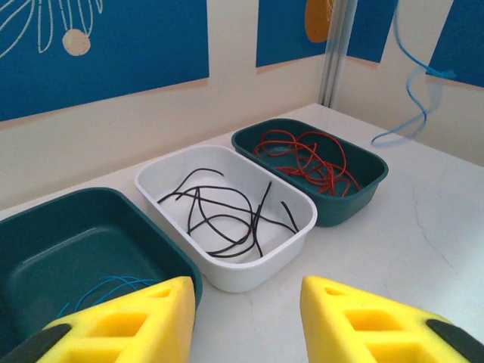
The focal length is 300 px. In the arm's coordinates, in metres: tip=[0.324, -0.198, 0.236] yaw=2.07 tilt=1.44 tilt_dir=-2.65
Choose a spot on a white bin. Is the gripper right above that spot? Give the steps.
White bin: pixel (249, 268)
Spot straight below the gripper: below the picture
Error right in the picture ≈ 0.007 m
Error up in the picture ≈ 0.142 m
Picture right, in the arm's axes = (cos(yaw), sin(yaw)) = (cos(2.07), sin(2.07)) = (-0.479, 0.878)
Picture up, in the arm's axes = (-sin(yaw), cos(yaw)) = (-0.878, -0.479)
Move = error right × picture right + error up × picture up = 0.007 × (-0.479, 0.878) + 0.142 × (-0.878, -0.479) = (-0.128, -0.062) m
New position = tip + move = (0.324, -0.198) + (-0.128, -0.062) = (0.196, -0.260) m
Distance to move = √((-0.128)² + (-0.062)²) = 0.142 m
Lined up (within 0.02 m)? 0.142 ≥ 0.02, so no
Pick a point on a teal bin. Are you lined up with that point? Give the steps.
Teal bin: pixel (53, 242)
Spot straight below the gripper: below the picture
Error right in the picture ≈ -0.244 m
Error up in the picture ≈ 0.216 m
Picture right, in the arm's axes = (cos(yaw), sin(yaw)) = (cos(2.07), sin(2.07)) = (-0.479, 0.878)
Picture up, in the arm's axes = (-sin(yaw), cos(yaw)) = (-0.878, -0.479)
Move = error right × picture right + error up × picture up = -0.244 × (-0.479, 0.878) + 0.216 × (-0.878, -0.479) = (-0.073, -0.318) m
New position = tip + move = (0.324, -0.198) + (-0.073, -0.318) = (0.251, -0.516) m
Distance to move = √((-0.073)² + (-0.318)²) = 0.326 m
Lined up (within 0.02 m)? 0.326 ≥ 0.02, so no
